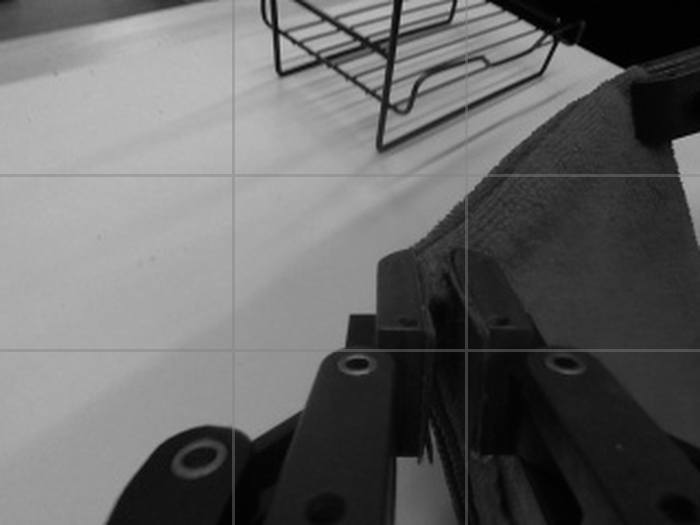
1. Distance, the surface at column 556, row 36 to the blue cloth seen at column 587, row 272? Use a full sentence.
The 3D distance between the surface at column 556, row 36 and the blue cloth seen at column 587, row 272 comes to 13.5 in.
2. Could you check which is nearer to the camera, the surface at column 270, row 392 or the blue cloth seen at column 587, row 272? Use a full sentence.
The surface at column 270, row 392 and the blue cloth seen at column 587, row 272 differ in depth, and the closer of them is the blue cloth seen at column 587, row 272.
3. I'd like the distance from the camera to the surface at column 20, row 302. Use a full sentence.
The camera sees the surface at column 20, row 302 at a depth of 8.3 in.
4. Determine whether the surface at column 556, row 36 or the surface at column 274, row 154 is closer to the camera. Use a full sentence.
From the camera's viewpoint, the closer of the surface at column 556, row 36 and the surface at column 274, row 154 is the surface at column 274, row 154.
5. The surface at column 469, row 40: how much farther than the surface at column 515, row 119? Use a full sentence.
The depth of the surface at column 469, row 40 exceeds that of the surface at column 515, row 119 by 3.0 in.
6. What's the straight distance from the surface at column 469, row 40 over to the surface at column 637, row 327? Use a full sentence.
The distance of the surface at column 469, row 40 from the surface at column 637, row 327 is about 13.5 in.
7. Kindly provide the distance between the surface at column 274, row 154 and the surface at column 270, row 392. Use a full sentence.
In the real scene, the surface at column 274, row 154 and the surface at column 270, row 392 are separated by 6.0 in, point to point.
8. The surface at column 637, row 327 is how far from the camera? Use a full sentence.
The range from the camera to the surface at column 637, row 327 is 6.4 in.
